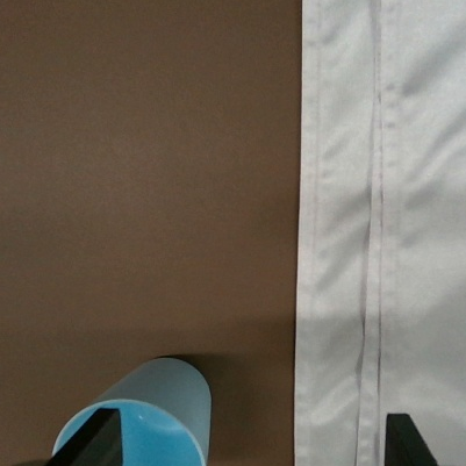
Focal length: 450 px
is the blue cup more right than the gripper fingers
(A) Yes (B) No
B
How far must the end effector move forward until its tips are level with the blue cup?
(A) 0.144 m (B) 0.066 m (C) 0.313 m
B
